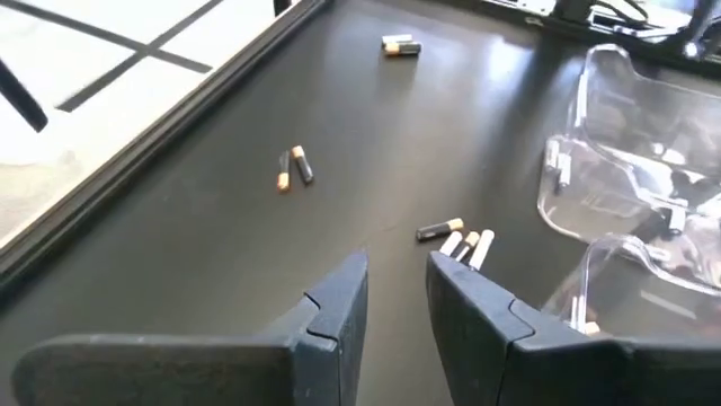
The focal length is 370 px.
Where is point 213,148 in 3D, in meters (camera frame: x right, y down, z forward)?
(-0.160, -0.061, 0.387)

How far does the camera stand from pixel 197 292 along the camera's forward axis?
0.29m

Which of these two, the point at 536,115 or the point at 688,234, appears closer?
the point at 688,234

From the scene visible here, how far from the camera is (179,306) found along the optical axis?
0.938 feet

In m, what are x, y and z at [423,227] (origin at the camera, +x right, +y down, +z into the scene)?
(0.055, 0.020, 0.342)

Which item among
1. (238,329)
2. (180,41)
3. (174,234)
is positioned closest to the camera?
(238,329)

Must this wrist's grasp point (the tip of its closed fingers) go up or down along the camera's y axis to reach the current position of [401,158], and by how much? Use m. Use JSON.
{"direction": "up", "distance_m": 0.070}

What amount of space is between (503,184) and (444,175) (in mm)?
62

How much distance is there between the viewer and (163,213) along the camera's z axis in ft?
1.10

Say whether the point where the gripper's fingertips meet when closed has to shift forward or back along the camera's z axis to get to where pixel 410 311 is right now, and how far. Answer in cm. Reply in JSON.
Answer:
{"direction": "forward", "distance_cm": 18.5}

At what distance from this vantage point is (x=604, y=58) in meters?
0.35

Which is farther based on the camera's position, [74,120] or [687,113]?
[74,120]

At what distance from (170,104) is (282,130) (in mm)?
121

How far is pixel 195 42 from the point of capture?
6.451 ft

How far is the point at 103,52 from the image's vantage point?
184.8 centimetres

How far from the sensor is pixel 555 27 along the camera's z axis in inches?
22.41

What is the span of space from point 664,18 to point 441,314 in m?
0.73

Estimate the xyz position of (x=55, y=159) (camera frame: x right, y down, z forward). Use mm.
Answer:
(-1215, -182, 1422)

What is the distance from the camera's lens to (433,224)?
34.4 cm

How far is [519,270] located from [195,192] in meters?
0.31

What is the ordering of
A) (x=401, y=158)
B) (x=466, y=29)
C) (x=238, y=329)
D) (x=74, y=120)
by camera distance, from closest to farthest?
(x=238, y=329), (x=401, y=158), (x=466, y=29), (x=74, y=120)

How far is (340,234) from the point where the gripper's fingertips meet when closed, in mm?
226

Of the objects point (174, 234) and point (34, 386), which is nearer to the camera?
point (34, 386)

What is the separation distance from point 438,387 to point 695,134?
1.531 feet

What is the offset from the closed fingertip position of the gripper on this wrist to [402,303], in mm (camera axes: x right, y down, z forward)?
(22, 61, 188)

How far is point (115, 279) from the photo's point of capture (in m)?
0.30

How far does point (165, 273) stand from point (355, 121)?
0.820 ft
